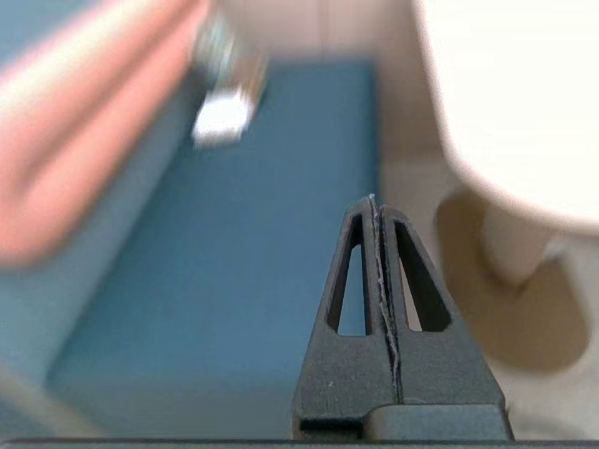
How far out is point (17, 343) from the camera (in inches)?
24.51

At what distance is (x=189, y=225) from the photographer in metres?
0.836

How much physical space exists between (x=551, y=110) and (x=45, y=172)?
0.717 metres

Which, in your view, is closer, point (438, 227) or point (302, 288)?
point (302, 288)

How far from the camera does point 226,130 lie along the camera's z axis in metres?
1.070

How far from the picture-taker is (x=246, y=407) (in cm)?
63.3

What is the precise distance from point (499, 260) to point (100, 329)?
0.958 metres

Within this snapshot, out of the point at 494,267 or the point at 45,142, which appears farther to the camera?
the point at 494,267

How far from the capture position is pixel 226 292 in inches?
27.43

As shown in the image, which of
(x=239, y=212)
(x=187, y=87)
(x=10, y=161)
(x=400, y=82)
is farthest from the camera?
(x=400, y=82)

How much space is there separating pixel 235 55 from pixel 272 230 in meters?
0.610

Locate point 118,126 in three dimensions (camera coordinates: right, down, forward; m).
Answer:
(-0.333, -0.180, 0.785)

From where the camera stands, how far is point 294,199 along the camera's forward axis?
84.9 cm

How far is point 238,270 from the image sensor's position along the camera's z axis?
28.66 inches

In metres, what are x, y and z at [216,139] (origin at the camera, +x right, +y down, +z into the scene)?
(-0.207, -0.216, 1.058)

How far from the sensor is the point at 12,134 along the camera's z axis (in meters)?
0.588

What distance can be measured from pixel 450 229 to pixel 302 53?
80.4cm

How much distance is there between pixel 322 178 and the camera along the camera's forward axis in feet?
2.900

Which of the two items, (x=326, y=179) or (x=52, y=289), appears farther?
(x=326, y=179)

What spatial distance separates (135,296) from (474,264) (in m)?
0.929

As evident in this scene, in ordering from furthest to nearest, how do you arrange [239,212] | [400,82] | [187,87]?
[400,82], [187,87], [239,212]

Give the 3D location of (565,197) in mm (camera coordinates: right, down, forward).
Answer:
(260, -26, 374)

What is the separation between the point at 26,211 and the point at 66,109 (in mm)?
179
